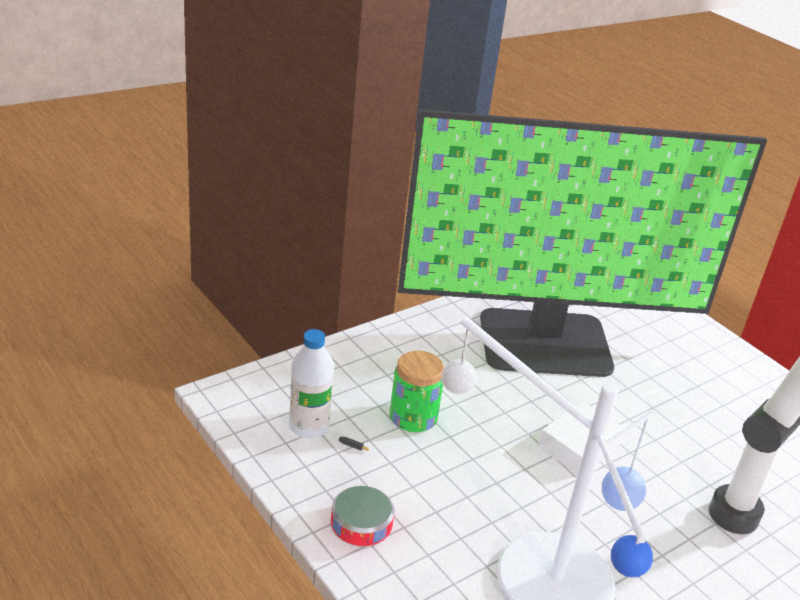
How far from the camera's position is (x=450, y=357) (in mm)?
1697

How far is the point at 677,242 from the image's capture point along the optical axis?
5.363ft

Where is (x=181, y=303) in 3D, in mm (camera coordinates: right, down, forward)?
(-699, 11, 3226)

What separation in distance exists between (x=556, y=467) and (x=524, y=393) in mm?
169

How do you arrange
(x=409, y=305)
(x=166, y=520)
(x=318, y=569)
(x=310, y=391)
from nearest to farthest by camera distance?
1. (x=318, y=569)
2. (x=310, y=391)
3. (x=166, y=520)
4. (x=409, y=305)

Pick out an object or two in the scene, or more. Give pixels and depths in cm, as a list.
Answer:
- bottle (311, 387): 144.8 cm

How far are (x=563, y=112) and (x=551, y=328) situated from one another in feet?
10.427

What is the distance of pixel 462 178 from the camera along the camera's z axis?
155.9 centimetres

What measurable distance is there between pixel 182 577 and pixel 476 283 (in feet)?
3.777

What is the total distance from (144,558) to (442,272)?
1.193 metres

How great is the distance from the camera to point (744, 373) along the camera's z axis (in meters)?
1.740

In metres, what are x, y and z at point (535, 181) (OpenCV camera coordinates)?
(0.210, -0.184, 1.564)

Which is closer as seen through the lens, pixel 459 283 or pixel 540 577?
pixel 540 577

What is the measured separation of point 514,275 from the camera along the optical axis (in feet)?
5.465

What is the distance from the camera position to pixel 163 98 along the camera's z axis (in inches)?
174.87

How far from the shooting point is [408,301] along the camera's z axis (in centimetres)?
335.8

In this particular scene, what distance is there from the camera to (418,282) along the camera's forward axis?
1670 millimetres

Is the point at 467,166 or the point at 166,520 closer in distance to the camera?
the point at 467,166
